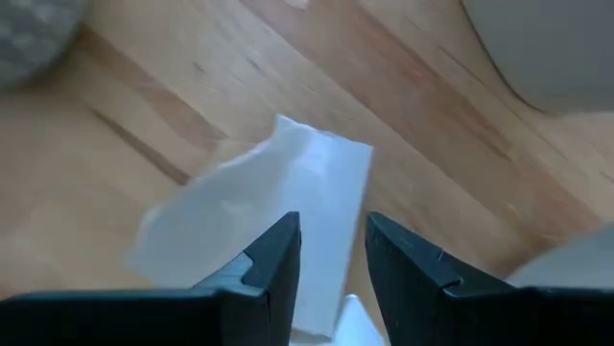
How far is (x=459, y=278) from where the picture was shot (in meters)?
0.062

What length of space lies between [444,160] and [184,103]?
0.359 ft

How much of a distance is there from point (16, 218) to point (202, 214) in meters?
0.074

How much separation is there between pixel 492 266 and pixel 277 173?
102 millimetres

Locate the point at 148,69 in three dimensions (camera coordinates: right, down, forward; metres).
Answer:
(-0.063, -0.041, 0.122)

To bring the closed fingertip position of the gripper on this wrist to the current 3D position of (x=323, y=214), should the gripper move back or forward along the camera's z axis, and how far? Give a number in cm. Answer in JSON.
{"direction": "forward", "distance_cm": 2.1}

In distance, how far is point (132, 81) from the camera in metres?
0.122

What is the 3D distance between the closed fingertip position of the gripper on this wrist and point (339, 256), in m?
0.028

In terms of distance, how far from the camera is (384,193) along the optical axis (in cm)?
13.1

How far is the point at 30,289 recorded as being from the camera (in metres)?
0.126

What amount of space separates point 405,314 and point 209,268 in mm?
85

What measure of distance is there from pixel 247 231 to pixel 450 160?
90mm

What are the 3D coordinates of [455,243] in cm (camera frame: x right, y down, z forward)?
(6.4, 3.0, 13.4)

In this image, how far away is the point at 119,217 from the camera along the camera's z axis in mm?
126

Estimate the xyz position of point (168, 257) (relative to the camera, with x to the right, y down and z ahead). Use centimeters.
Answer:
(-5.8, 3.4, 12.8)

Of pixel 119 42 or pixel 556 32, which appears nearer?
pixel 556 32

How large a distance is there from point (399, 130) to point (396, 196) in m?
0.028

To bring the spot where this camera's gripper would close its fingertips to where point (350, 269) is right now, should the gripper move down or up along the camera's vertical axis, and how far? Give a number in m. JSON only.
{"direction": "down", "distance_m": 0.022}

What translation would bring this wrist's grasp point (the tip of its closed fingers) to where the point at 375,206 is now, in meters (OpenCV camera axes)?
(0.018, -0.005, 0.022)

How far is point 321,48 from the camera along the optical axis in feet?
0.410

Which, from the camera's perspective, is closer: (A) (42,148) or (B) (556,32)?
(B) (556,32)

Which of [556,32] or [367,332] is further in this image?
[367,332]

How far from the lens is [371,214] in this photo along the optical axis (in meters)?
0.107

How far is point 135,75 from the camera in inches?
4.80

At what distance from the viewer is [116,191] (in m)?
0.125
